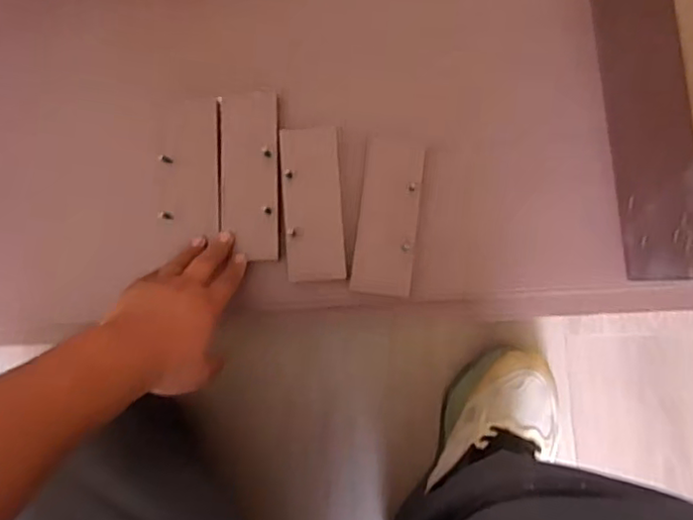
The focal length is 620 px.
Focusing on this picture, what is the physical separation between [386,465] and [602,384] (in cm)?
26.5

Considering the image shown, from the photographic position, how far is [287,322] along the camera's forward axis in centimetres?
75.5

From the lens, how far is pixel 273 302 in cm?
65.7

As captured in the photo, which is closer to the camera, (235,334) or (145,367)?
(145,367)

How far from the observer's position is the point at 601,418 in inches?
29.00

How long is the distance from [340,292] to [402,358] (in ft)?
0.508

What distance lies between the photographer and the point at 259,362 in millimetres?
752

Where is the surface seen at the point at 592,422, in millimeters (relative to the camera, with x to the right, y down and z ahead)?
(275, 181, 736)

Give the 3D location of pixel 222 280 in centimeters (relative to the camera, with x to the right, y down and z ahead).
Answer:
(-12.3, 1.9, 60.4)

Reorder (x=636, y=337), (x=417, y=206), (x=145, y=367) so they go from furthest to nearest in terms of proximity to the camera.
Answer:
(x=636, y=337)
(x=417, y=206)
(x=145, y=367)

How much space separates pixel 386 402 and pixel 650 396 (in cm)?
29.9

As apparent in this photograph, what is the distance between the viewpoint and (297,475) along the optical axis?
2.475 feet

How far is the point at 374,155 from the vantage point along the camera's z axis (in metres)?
0.642

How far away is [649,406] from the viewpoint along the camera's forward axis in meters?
0.739

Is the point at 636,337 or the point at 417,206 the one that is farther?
the point at 636,337

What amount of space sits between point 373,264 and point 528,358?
194 millimetres

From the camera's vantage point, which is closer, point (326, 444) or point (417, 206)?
point (417, 206)

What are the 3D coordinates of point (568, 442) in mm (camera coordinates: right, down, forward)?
(248, 203, 735)

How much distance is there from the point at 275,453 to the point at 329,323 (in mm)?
165

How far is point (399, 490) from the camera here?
74.7cm

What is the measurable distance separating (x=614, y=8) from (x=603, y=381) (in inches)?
16.19

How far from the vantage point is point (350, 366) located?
30.15 inches

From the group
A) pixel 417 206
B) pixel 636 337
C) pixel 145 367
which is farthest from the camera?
pixel 636 337
